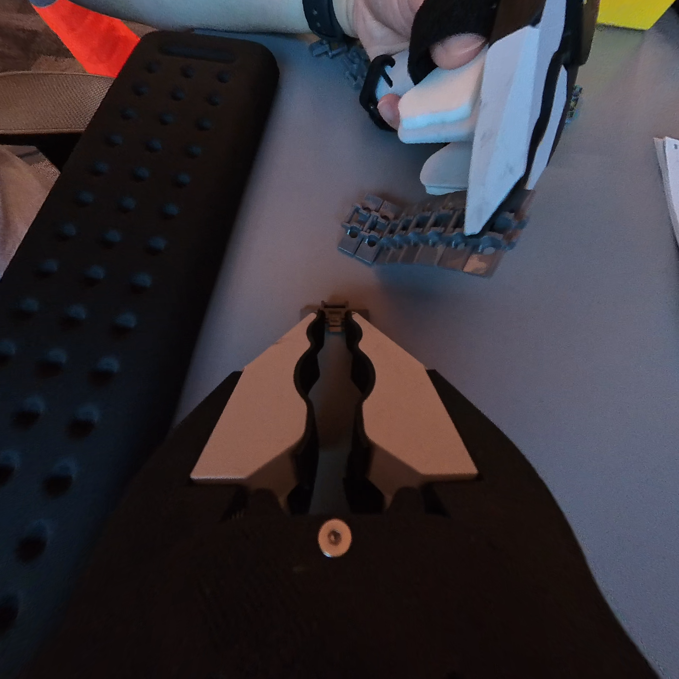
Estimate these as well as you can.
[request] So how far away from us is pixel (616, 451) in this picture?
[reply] 14.1 cm
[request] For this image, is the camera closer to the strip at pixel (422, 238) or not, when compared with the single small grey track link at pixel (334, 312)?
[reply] yep
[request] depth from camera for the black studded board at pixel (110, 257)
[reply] 14.3 cm
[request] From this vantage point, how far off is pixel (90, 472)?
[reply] 11.4 cm
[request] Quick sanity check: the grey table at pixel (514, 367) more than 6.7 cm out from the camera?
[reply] yep
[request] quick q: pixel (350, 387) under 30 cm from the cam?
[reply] yep
